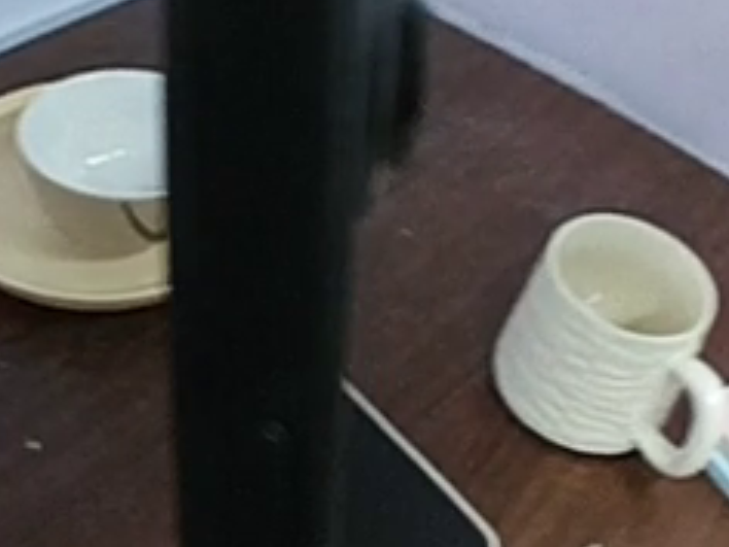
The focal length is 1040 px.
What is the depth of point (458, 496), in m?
0.472
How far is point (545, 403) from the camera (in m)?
0.503
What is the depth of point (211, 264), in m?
0.041
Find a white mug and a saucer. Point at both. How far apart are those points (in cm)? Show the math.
White mug: at (597, 353), depth: about 47.1 cm
Saucer: at (81, 261), depth: about 56.5 cm
Offset across the image: about 25.9 cm
Depth offset = 56.5 - 47.1 = 9.4 cm
Straight-line distance = sqrt(offset across the image^2 + depth offset^2) = sqrt(25.9^2 + 9.4^2) = 27.6 cm
